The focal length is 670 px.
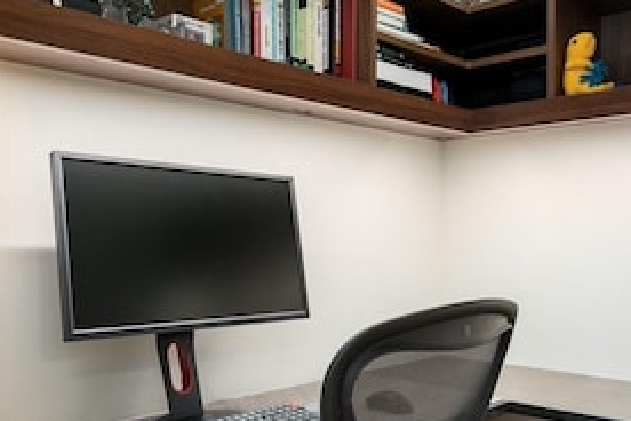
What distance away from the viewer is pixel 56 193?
4.65 feet

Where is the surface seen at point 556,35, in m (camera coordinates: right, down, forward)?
(0.75, -0.54, 2.10)

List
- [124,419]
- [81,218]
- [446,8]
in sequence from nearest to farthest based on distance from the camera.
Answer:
[81,218] → [124,419] → [446,8]

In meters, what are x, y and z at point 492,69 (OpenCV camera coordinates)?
(0.65, -0.50, 2.45)

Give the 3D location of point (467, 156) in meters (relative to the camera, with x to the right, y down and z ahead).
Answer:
(0.58, -0.20, 2.56)

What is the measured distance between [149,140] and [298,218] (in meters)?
0.49

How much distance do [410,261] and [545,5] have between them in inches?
38.8

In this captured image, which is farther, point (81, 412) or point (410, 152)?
point (410, 152)

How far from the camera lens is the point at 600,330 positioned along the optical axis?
217 centimetres

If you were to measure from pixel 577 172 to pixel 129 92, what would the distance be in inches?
57.2

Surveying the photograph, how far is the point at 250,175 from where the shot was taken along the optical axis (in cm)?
178

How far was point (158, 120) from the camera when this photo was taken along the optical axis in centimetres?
183

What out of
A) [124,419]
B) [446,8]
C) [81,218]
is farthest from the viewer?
[446,8]

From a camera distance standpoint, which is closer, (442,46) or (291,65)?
(291,65)

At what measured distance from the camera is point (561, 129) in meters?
2.28

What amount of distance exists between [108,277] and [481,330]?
0.79 metres

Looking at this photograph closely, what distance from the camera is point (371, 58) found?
1964 mm

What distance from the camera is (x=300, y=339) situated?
211cm

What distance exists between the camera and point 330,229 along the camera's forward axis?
7.27 ft

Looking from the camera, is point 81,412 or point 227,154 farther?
point 227,154

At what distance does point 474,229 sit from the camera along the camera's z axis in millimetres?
2520

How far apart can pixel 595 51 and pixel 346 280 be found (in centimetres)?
111

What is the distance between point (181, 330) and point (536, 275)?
4.36ft
